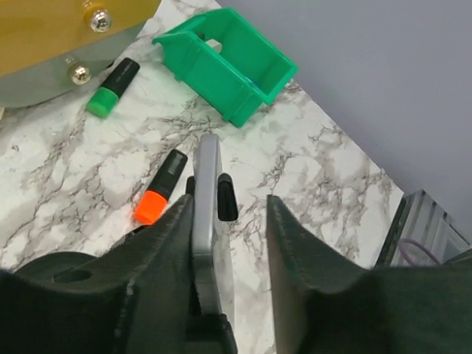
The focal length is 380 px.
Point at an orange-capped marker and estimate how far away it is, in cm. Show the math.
Location: (153, 202)
Opposite edges: (151, 181), (171, 193)
Apparent span = √((171 − 151)² + (193 − 181)²) = 23 px
Physical span ≈ 2.6 cm
Depth = focal length × physical span ÷ apparent span = 380 × 2.6 ÷ 23 = 43.0 cm
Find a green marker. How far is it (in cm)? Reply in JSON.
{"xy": [112, 88], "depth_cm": 46.2}
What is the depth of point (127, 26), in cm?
40.9
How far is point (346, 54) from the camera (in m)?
0.669
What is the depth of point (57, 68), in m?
0.370
